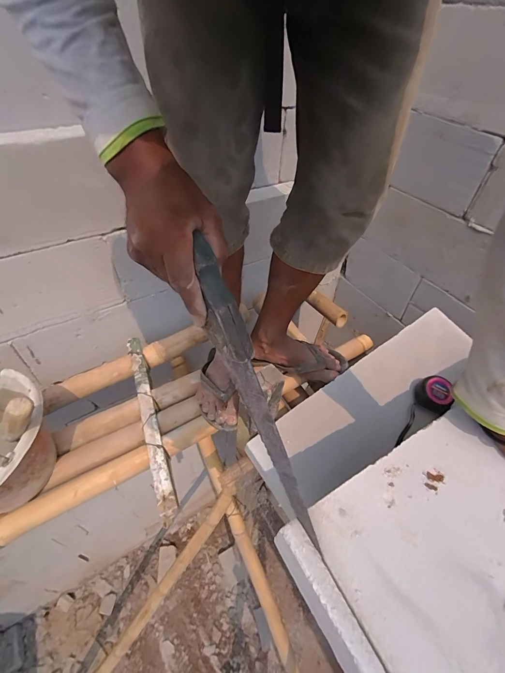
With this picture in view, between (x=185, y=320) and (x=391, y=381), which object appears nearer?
(x=391, y=381)

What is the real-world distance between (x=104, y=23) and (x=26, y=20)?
5.4 centimetres

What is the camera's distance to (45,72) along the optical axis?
1.950ft

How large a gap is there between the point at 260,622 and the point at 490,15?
3.149 meters

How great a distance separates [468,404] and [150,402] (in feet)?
1.998

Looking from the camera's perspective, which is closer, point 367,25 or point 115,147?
point 115,147

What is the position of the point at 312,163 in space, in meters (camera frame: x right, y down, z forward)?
(0.090, -0.260, 0.473)

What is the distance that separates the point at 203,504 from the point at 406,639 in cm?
256.4

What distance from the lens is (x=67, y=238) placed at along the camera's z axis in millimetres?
713

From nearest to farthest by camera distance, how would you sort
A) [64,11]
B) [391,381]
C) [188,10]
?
[64,11] < [188,10] < [391,381]

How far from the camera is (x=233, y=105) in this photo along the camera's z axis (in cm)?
39.9

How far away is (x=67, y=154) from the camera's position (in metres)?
0.623

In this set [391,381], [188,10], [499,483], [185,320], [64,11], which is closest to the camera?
[64,11]

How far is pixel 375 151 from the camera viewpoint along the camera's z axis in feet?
1.384

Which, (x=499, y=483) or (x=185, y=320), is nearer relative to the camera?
(x=499, y=483)

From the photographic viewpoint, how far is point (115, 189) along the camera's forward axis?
707mm

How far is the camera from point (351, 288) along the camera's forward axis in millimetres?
1438

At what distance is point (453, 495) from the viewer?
1.199ft

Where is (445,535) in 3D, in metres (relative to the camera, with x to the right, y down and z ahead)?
(0.207, 0.214, 0.339)

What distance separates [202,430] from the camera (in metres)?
0.698

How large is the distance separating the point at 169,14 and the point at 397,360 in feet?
2.325

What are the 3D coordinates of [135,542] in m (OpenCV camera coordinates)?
(-0.880, 1.551, 2.376)

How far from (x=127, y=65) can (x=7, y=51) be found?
1.743 ft
